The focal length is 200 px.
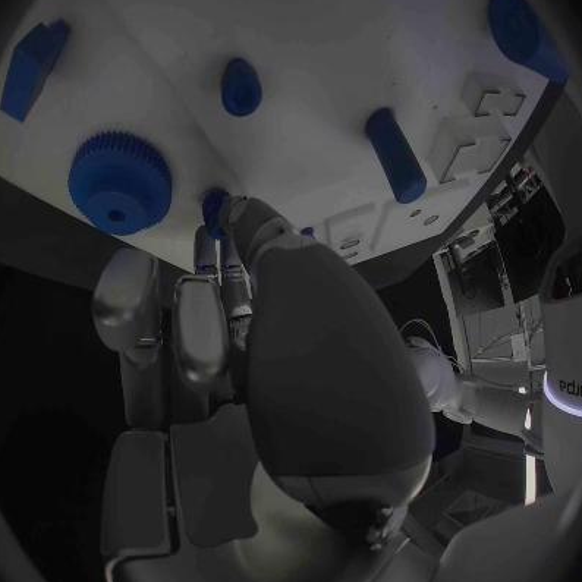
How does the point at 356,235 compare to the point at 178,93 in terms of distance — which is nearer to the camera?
the point at 178,93

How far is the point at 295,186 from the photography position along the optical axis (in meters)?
0.115

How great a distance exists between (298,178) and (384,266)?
1.214ft

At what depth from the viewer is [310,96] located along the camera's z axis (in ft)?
0.218

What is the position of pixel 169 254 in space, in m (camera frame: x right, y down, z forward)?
(-0.116, -0.028, 0.164)

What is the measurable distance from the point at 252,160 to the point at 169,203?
2.16 inches

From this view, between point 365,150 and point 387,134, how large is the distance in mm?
24

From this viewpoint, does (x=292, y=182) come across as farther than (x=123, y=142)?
Yes

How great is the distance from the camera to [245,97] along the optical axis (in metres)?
0.050

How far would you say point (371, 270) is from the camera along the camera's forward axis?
41.6 cm

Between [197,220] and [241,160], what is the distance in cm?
6.9

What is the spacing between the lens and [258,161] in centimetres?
9.2

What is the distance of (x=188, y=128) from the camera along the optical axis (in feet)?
0.242

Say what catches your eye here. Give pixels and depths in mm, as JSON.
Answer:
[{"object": "gear", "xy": [118, 182], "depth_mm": 65}]

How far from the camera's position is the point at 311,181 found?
0.375 ft

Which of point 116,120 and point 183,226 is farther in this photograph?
point 183,226

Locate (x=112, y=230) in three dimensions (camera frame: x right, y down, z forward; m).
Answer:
(-0.107, -0.029, 0.084)

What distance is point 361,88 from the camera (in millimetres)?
65
